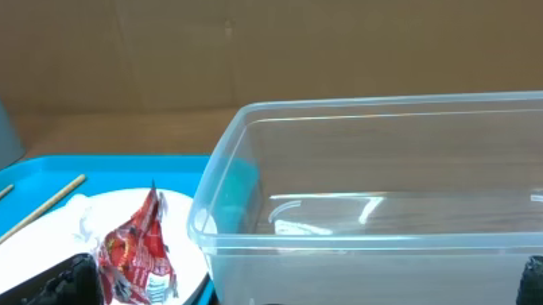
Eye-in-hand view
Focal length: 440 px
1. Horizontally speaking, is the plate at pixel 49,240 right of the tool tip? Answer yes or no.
No
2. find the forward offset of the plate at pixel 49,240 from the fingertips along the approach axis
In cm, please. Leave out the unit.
22.5
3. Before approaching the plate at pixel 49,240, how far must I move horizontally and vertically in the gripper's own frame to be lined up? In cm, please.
22.6 to the left, then 18.2 down
